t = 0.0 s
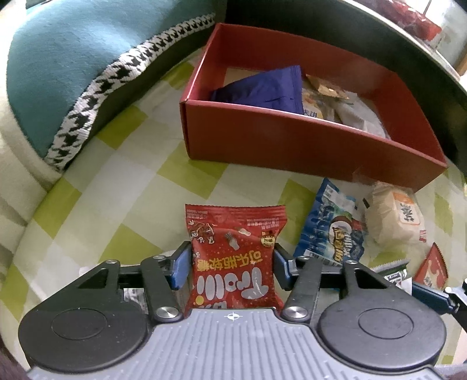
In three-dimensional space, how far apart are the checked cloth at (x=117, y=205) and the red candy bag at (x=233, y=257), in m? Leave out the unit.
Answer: 0.115
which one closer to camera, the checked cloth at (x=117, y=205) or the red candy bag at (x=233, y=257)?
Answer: red candy bag
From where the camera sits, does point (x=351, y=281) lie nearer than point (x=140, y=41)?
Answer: Yes.
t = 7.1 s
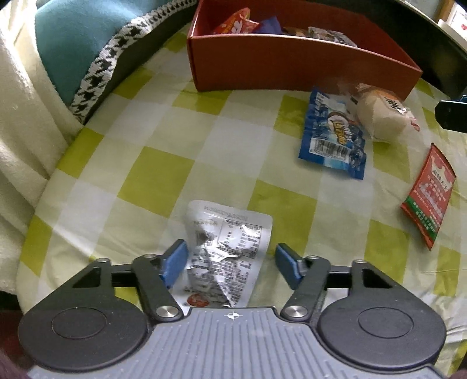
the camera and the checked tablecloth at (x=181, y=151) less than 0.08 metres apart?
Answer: No.
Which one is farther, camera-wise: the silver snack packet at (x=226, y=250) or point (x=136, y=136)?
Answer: point (x=136, y=136)
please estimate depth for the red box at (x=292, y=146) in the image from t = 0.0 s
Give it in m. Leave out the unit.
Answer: 0.171
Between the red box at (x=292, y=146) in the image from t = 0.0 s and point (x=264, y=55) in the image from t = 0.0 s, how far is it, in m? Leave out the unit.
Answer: 0.177
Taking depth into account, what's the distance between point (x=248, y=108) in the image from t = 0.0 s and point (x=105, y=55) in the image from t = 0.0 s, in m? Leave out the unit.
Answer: 0.125
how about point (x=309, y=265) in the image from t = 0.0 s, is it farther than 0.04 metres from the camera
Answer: Yes.
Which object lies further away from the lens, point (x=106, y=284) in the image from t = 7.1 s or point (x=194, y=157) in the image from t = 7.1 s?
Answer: point (x=194, y=157) in the image from t = 7.1 s
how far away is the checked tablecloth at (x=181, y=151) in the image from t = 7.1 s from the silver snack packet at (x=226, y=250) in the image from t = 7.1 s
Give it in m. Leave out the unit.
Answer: 0.096
